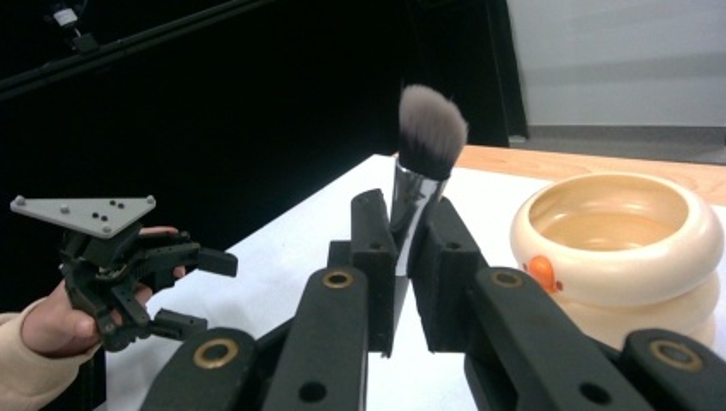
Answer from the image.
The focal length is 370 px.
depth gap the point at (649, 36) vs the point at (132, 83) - 311 millimetres
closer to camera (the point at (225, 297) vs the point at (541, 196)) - The point at (541, 196)
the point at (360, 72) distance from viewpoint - 1391 millimetres
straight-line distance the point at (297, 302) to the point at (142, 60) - 933 millimetres
